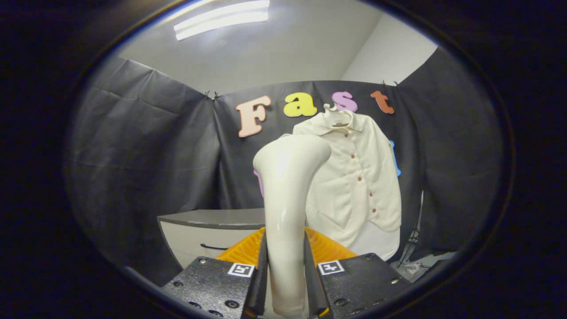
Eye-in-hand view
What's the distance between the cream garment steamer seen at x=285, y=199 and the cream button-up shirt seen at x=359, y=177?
~44.7 centimeters
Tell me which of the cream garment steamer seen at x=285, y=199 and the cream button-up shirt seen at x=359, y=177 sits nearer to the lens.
The cream garment steamer
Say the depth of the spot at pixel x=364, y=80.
~139.8 centimeters
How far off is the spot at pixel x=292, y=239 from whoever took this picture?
~9.9 centimeters
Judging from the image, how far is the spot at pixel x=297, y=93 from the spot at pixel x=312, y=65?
~137.1 centimeters
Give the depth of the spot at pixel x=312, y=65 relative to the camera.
~169.5 centimeters
